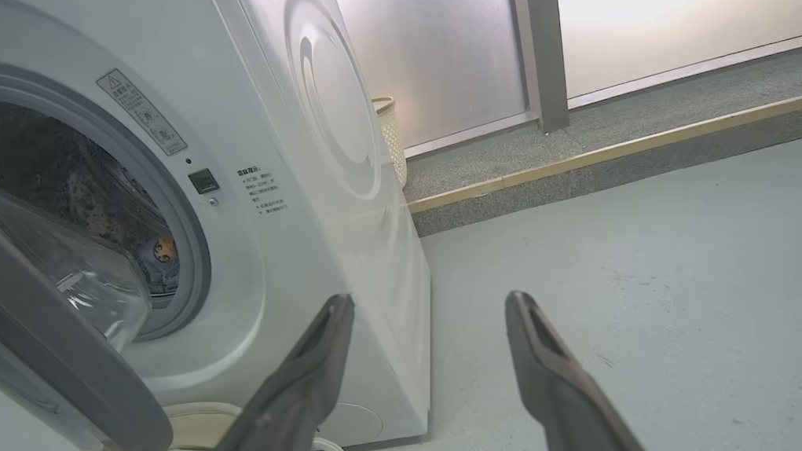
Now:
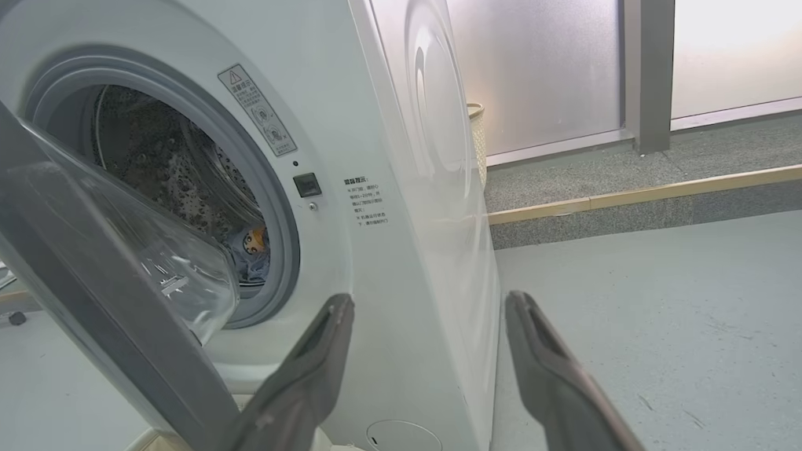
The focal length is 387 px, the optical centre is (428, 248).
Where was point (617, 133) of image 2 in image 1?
[523, 116]
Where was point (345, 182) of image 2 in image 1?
[238, 173]
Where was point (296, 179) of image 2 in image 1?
[191, 177]
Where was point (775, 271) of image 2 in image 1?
[665, 223]
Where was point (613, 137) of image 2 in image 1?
[520, 120]
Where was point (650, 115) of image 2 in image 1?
[549, 95]
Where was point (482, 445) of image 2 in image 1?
[421, 415]
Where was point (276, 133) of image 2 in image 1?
[163, 133]
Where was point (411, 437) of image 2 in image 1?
[349, 417]
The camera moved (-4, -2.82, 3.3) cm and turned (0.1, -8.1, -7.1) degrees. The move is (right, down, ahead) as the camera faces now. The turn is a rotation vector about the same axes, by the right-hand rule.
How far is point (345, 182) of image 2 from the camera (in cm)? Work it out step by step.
Same point in image 1: (238, 173)
Lens distortion: small
With the camera's turn undone = (238, 173) rotated by (-0.1, 8.1, 7.1) degrees = (312, 159)
Parallax in x = 312 - 345 = -33 px
Pixels from centre = 312 - 428 = -116 px
Depth = (focal length * move right - pixels from centre * move ahead) / parallax = (387 * (-4) - (-116) * 3.3) / (-33) = (-1548 - (-382.8)) / (-33) = -1165.2 / (-33) = 35.3 cm
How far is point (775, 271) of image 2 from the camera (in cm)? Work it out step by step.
Same point in image 1: (665, 223)
Lens distortion: too large to triangulate
Depth: about 76.8 cm
